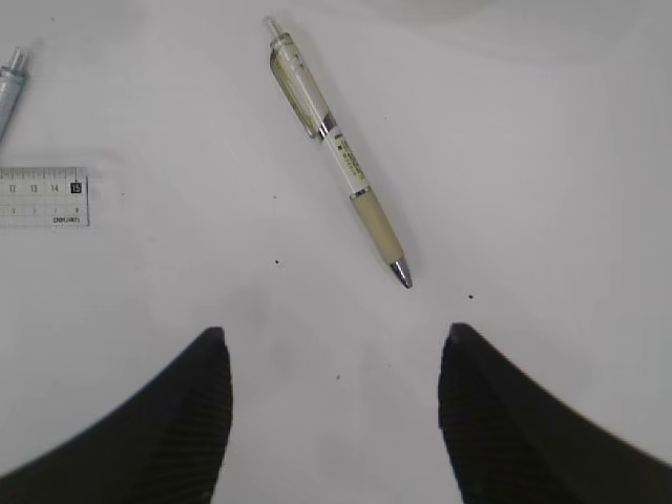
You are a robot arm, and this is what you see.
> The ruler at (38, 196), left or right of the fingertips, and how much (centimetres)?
14.4 cm to the left
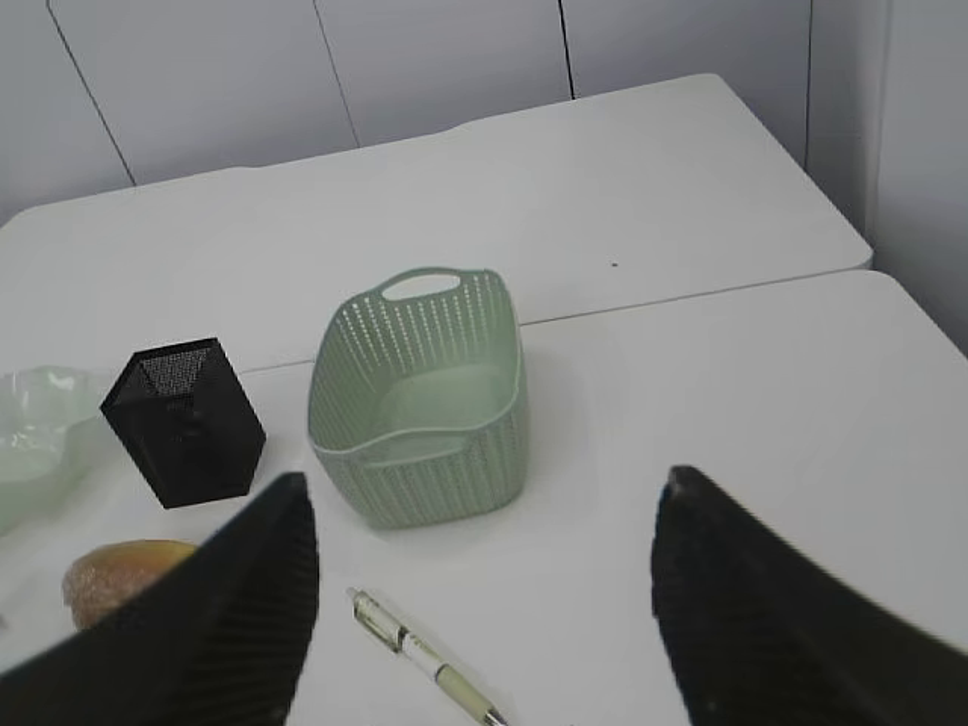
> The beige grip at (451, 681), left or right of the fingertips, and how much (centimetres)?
1.3 cm to the left
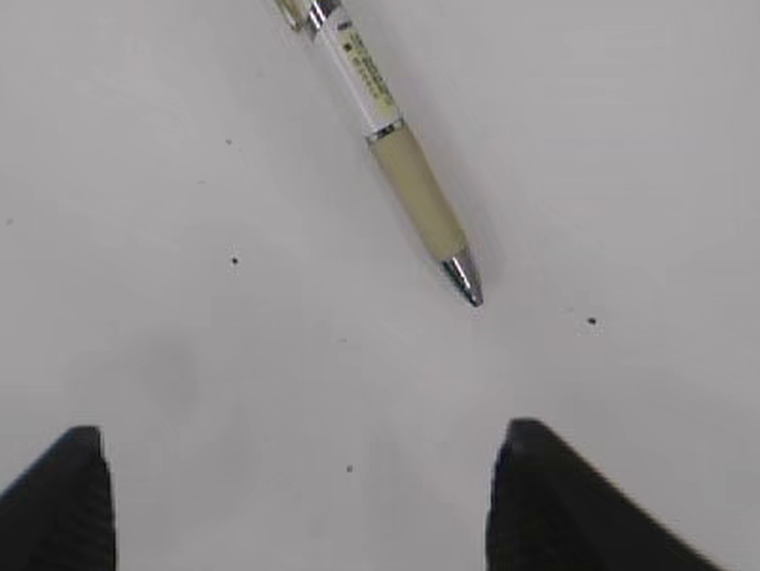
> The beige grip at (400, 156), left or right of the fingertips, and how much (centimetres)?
3.0 cm to the right
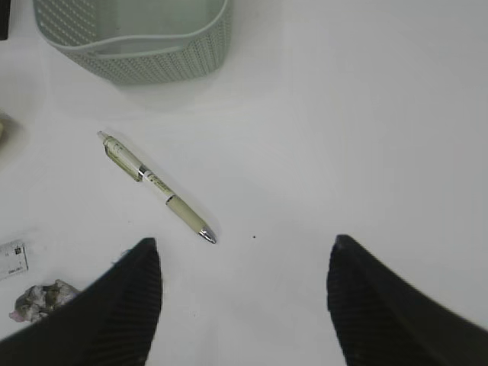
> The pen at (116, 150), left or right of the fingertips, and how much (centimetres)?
10.9 cm to the left
